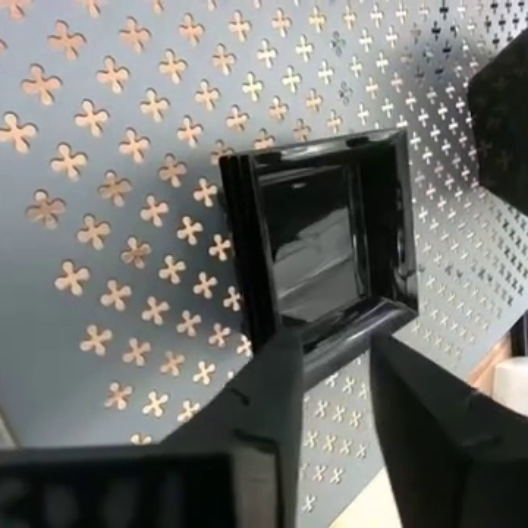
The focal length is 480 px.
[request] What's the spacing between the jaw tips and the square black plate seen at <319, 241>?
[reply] 42 mm
